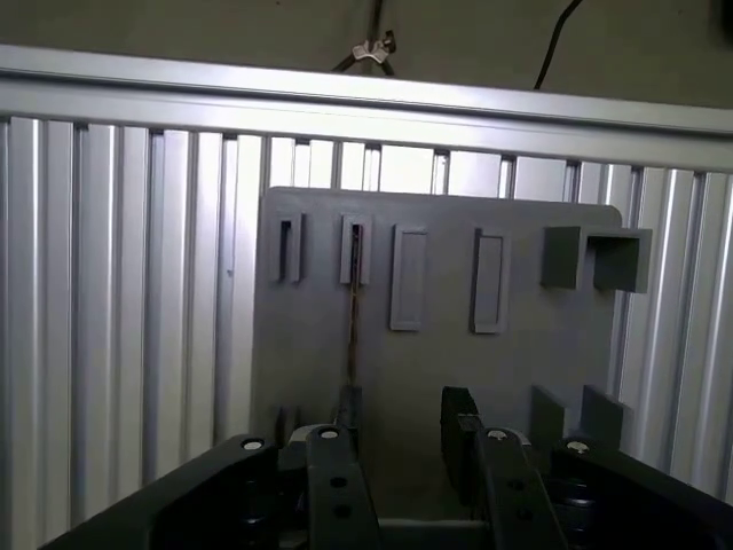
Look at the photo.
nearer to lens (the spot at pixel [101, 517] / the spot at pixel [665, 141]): The spot at pixel [101, 517].
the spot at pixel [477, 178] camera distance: 25.9 cm.
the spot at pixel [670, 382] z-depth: 27.9 cm.
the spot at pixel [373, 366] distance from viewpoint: 25.5 cm.
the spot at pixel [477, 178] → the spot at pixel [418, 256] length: 5.9 cm.
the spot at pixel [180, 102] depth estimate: 24.4 cm.
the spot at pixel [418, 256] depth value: 24.5 cm.
